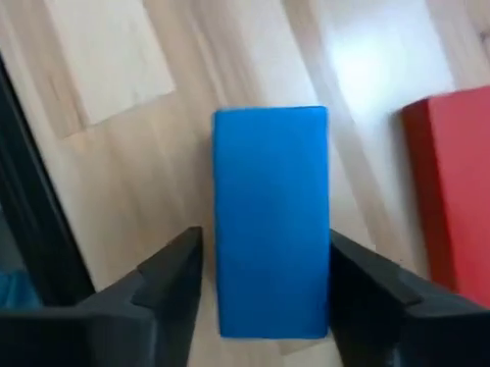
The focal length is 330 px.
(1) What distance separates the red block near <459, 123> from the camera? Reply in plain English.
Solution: The camera is separated from the red block near <459, 123> by 9.5 centimeters.
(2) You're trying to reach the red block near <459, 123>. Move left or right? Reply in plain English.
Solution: The lateral correction needed for the red block near <459, 123> is to the right.
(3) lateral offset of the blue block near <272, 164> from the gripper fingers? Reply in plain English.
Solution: The left/right displacement of the blue block near <272, 164> relative to the tool tip is 0.2 centimeters right.
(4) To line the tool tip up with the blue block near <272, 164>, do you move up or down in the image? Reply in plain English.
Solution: In the wrist camera image, pointing straight at the blue block near <272, 164> requires the gripper to move up.
